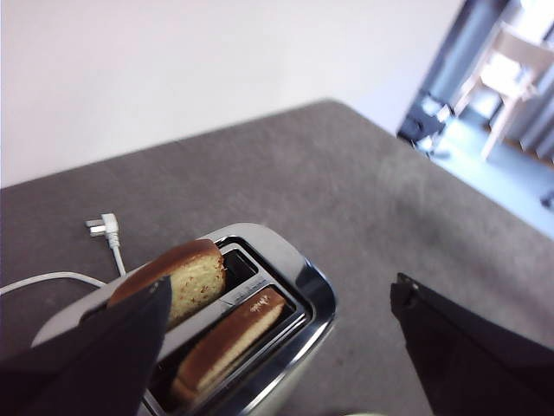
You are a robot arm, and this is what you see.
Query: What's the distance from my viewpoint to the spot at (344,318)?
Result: 0.593 meters.
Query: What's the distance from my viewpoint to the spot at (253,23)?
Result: 0.794 meters.
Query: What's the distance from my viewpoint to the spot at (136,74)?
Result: 0.674 meters.
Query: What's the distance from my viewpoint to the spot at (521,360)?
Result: 0.067 meters.
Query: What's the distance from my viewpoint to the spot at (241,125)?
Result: 0.947 meters.
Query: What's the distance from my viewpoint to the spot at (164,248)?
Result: 0.613 meters.
